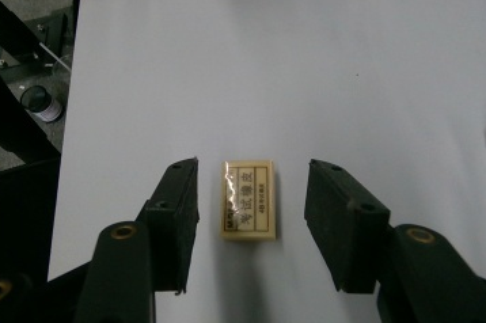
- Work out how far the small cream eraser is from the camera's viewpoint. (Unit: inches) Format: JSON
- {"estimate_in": 4.8}
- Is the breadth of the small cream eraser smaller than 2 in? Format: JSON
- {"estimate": true}
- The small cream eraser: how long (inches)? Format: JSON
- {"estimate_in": 1.3}
